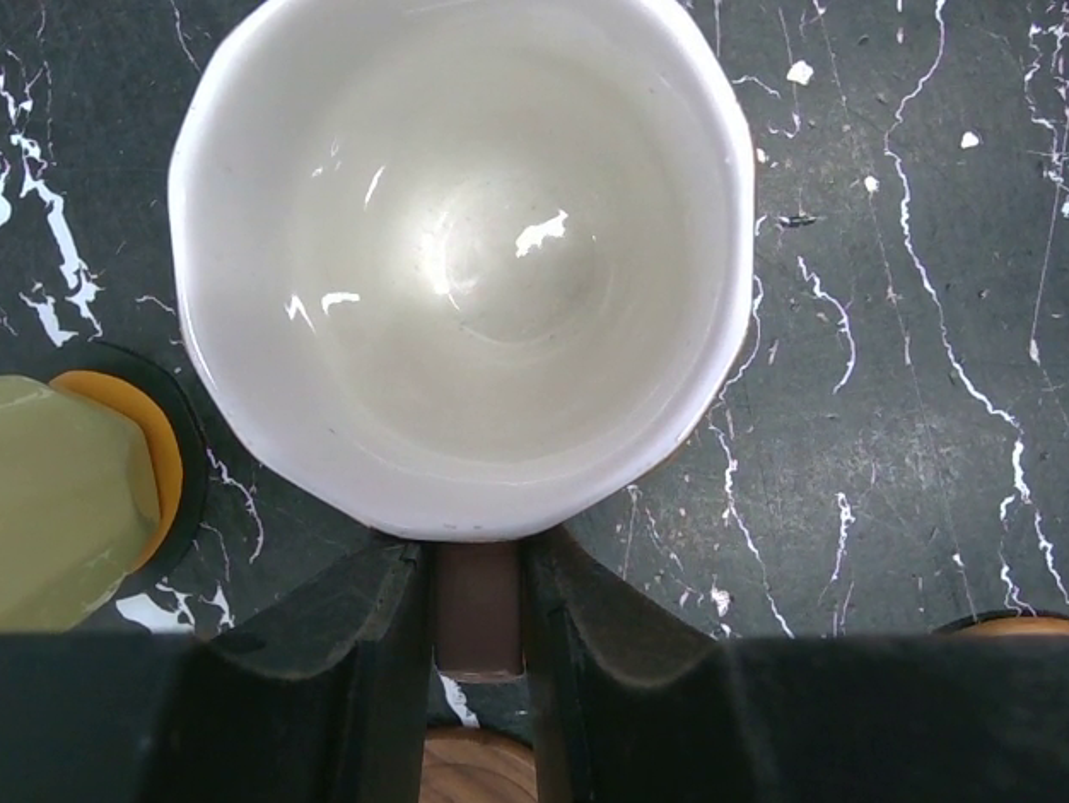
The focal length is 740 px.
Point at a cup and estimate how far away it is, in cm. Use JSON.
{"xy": [461, 166], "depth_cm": 14.9}
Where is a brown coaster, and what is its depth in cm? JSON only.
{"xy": [477, 776], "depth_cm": 24.1}
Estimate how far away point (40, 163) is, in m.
0.230
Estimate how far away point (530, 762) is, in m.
0.237
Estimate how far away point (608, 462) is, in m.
0.114
